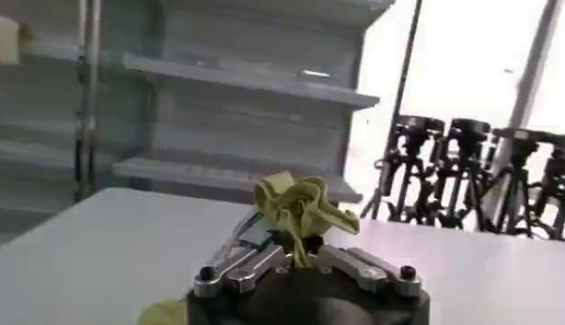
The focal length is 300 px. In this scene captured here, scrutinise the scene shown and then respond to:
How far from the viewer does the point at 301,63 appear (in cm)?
140.9

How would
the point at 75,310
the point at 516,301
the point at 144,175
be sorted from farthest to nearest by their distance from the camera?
the point at 144,175
the point at 516,301
the point at 75,310

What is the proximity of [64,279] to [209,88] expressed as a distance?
1.126 metres

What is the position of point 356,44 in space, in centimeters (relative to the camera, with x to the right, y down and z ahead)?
(34.6, -55.1, 142.8)

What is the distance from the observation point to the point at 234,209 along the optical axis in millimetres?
613

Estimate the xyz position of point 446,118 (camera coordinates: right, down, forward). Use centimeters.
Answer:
(92.6, -24.9, 171.7)

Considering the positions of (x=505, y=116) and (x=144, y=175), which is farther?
(x=505, y=116)

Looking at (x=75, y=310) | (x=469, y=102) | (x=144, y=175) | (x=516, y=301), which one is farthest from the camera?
(x=469, y=102)

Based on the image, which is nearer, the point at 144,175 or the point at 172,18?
the point at 144,175

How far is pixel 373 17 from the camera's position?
1202 mm

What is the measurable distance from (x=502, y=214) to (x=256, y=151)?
117.2cm

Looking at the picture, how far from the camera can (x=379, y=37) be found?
1500mm

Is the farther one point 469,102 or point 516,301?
point 469,102

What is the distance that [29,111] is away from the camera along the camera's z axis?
1.290 meters

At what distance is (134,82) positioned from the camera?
1.155m

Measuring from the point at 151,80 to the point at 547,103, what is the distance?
84.84 inches

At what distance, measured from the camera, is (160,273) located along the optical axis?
0.359 metres

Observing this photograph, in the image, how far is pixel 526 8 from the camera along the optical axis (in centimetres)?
167.2

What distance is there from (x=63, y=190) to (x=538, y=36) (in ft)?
8.388

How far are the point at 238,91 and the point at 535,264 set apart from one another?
115.6 centimetres

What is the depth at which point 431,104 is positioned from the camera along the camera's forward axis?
1681 millimetres

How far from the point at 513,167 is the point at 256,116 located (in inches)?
46.70

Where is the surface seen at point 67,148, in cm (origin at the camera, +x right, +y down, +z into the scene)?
(-79.3, -5.1, 110.4)
